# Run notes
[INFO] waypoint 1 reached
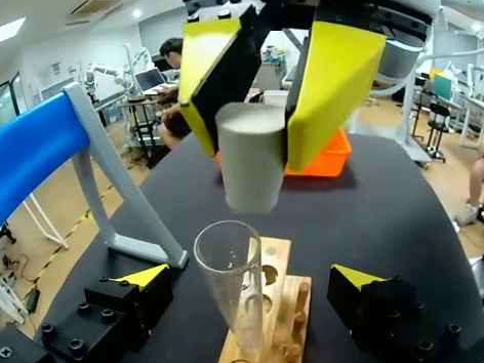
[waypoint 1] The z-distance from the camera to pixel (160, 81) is 81 in.
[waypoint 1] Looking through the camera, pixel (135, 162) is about 93 in away.
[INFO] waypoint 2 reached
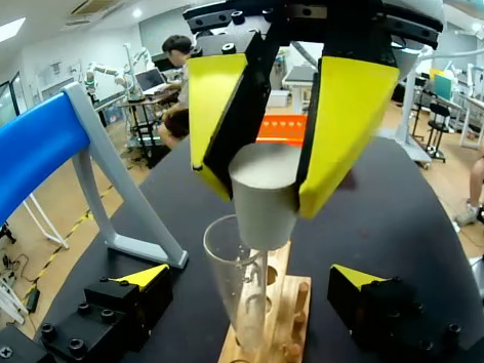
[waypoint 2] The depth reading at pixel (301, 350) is 7 in.
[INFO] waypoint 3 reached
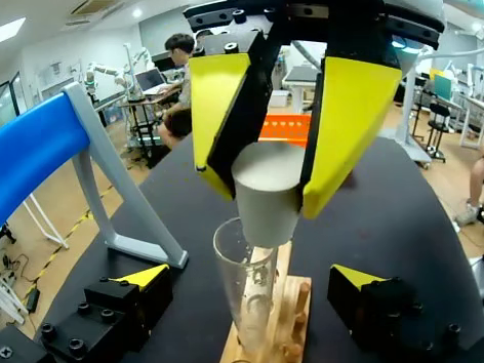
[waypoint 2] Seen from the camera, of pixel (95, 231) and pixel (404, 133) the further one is pixel (404, 133).
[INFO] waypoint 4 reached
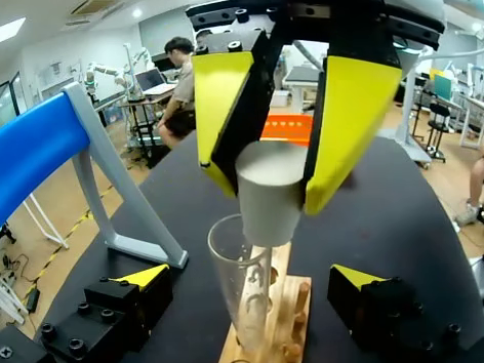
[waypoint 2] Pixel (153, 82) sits 78 in from the camera.
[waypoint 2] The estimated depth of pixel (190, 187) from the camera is 18 in.
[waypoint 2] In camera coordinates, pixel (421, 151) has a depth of 68 in.
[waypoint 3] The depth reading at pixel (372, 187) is 15 in.
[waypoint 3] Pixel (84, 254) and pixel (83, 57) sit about 205 in from each other.
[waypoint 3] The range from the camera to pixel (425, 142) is 83 in.
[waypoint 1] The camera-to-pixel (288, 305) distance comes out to 8 in.
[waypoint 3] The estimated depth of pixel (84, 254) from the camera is 12 in.
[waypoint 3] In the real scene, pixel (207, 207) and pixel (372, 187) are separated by 13 in, point to point.
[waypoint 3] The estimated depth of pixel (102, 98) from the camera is 163 in.
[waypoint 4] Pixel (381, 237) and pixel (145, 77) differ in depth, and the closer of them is pixel (381, 237).
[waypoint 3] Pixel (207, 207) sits 16 in from the camera.
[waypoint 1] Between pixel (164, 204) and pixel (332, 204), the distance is 13 in.
